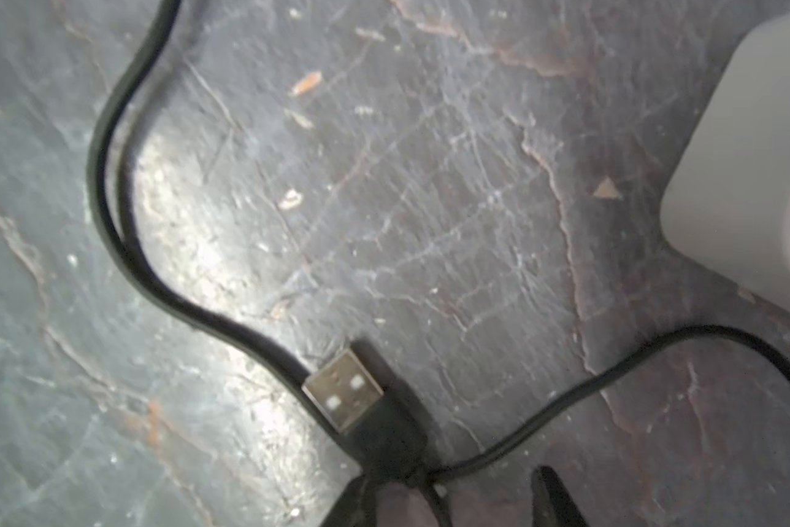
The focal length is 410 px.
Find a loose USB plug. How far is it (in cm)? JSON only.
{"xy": [344, 392], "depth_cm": 9.3}
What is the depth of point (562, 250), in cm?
9.2
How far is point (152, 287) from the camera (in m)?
0.085
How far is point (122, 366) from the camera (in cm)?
8.8
